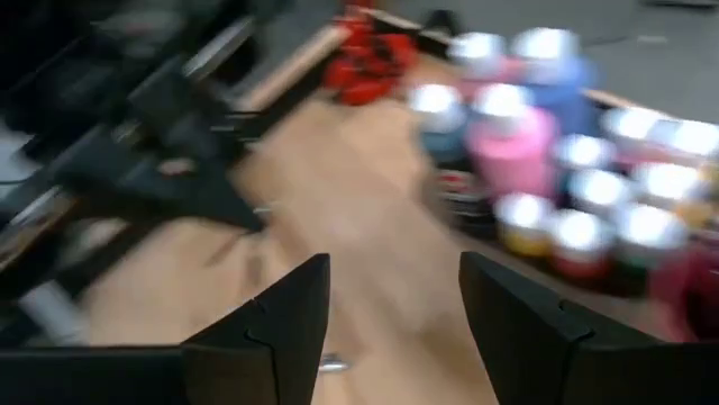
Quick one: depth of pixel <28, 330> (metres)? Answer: 0.670 metres
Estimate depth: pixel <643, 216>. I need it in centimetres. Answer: 21.0 centimetres
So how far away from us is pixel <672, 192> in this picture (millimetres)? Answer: 212 millimetres
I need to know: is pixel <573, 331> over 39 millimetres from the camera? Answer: Yes
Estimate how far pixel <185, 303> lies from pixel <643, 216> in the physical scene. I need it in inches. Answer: 21.2 inches
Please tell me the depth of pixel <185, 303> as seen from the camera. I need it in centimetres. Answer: 51.8 centimetres
